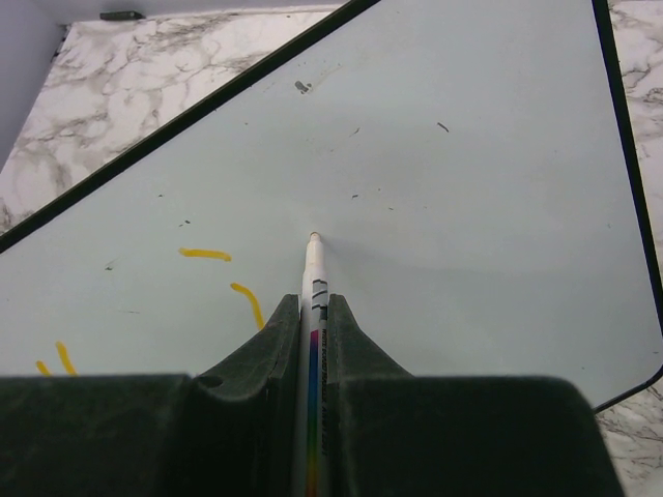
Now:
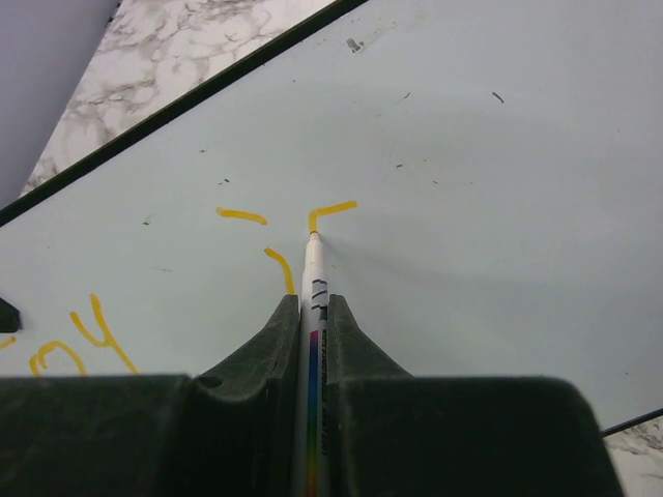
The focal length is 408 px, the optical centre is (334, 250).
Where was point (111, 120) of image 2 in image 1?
[63, 156]
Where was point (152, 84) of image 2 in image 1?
[105, 117]
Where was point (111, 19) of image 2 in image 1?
[56, 53]
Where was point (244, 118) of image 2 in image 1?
[201, 161]
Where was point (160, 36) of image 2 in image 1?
[109, 70]
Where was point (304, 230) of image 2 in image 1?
[267, 262]
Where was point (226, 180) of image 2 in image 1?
[187, 222]
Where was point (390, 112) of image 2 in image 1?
[341, 146]
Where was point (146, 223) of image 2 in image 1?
[109, 268]
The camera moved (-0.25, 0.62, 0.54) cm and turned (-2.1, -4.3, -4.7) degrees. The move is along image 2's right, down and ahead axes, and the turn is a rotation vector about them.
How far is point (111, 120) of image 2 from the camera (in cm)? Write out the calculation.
In image 1: (63, 156)
Lens distortion: small
Corrected for the turn = (63, 156) rotated by (2.1, 4.3, 4.7) degrees = (111, 125)
Disparity in y = 125 − 120 = 5 px, too small to triangulate
Depth ≈ 57.5 cm
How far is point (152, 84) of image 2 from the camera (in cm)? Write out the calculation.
In image 1: (105, 117)
Lens distortion: small
Corrected for the turn = (105, 117) rotated by (2.1, 4.3, 4.7) degrees = (153, 89)
Disparity in y = 89 − 84 = 5 px, too small to triangulate
Depth ≈ 56.6 cm
